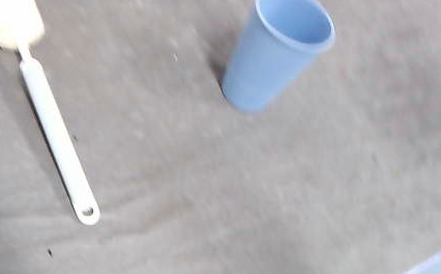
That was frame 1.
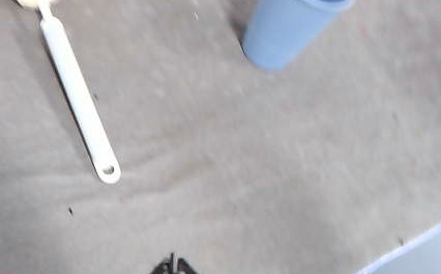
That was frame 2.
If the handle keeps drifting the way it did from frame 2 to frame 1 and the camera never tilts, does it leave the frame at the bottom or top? bottom
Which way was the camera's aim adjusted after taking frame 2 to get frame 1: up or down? up
